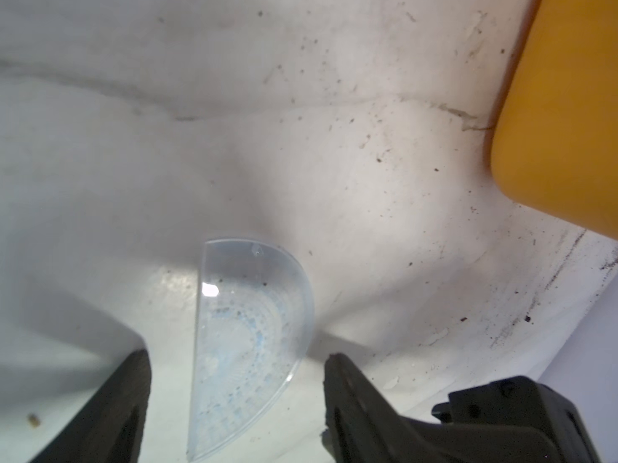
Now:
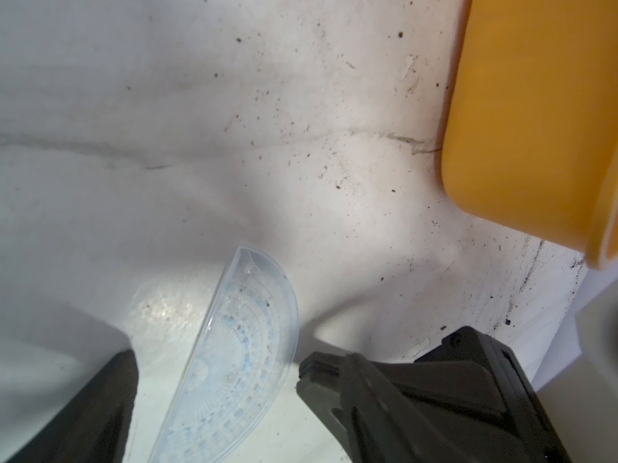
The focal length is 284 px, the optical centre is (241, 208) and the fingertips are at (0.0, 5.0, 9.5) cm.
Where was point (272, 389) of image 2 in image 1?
[282, 381]
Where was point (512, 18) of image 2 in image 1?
out of view
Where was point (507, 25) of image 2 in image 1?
out of view
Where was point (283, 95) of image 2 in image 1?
[333, 46]
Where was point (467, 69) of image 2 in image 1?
[540, 34]
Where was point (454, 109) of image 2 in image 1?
[517, 82]
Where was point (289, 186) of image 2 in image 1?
[328, 153]
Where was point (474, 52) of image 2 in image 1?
[552, 13]
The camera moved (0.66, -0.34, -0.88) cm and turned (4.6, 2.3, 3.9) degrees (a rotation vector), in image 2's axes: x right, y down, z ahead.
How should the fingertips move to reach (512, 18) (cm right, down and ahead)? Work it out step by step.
Match in image 1: out of view, so can't triangulate
Depth by eye ≈ 11.8 cm
Right of the camera ≈ 11.3 cm
Down from the camera ≈ -7.5 cm
From the fingertips = (right, down, depth) − fingertips = (11.3, -7.5, 11.8) − (0.0, 5.0, 9.5) = (11.3, -12.5, 2.3) cm
Would closing now pinch that exact spot? no
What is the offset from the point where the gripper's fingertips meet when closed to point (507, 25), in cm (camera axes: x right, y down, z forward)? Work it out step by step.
Match in image 1: out of view, so can't triangulate
Depth by eye ≈ 12.0 cm
Right of the camera ≈ 11.3 cm
Down from the camera ≈ -7.3 cm
From the fingertips = (right, down, depth) − fingertips = (11.3, -7.3, 12.0) − (0.0, 5.0, 9.5) = (11.3, -12.3, 2.5) cm
Would closing now pinch that exact spot? no
